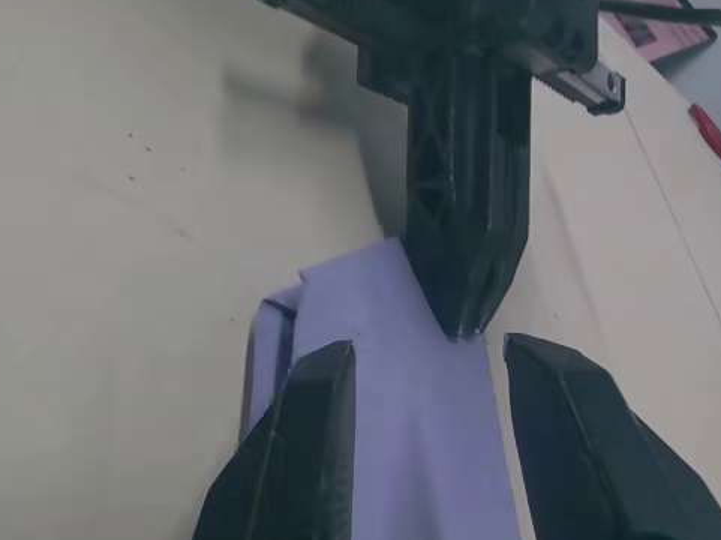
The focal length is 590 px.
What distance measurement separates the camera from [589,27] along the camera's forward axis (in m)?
0.150

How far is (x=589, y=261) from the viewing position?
24.5 cm

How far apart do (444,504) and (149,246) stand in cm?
8.1

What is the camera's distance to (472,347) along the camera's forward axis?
0.159m

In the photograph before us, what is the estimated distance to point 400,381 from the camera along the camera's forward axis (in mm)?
133

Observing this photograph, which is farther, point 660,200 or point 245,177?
point 660,200

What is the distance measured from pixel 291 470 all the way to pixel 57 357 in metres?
0.052

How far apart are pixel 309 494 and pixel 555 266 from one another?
0.181 meters

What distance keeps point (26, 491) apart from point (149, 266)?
0.152 ft

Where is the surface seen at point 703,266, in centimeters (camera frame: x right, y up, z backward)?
(20.6, 0.2, -34.1)

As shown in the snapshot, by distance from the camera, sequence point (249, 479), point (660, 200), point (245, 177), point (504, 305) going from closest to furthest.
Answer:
point (249, 479) → point (245, 177) → point (504, 305) → point (660, 200)

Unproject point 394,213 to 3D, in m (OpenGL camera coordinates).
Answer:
(0.010, 0.017, -0.176)

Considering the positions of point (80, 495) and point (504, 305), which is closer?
point (80, 495)

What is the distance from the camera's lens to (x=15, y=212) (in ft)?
0.345

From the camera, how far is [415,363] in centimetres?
14.1

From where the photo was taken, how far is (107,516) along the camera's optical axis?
0.088m

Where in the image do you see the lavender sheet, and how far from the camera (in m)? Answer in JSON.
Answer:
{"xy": [421, 449], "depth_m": 0.125}

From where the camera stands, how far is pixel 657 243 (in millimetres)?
311
